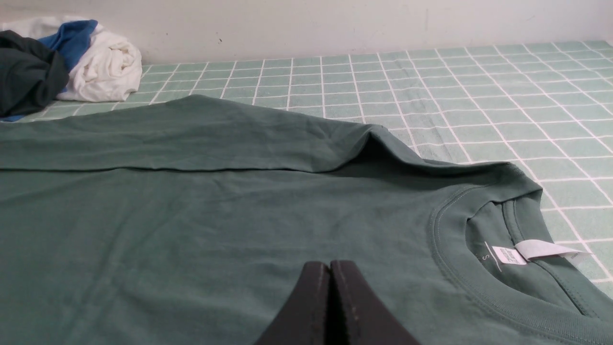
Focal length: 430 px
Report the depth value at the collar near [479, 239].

Roughly 33.4 cm.

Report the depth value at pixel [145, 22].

Roughly 71.6 cm.

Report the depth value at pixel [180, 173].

Roughly 44.0 cm.

